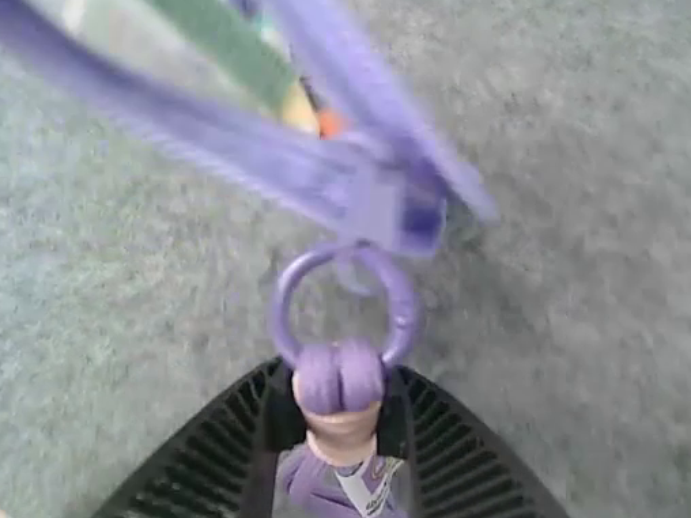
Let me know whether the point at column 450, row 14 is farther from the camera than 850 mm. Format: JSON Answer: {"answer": false}
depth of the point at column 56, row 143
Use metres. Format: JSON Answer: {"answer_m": 0.35}
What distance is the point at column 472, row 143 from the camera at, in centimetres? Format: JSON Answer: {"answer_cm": 30}
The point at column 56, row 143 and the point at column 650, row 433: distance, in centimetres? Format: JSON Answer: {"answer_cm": 33}
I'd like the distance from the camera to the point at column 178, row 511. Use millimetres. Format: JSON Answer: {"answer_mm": 86}
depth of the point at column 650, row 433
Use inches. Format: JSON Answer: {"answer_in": 9}
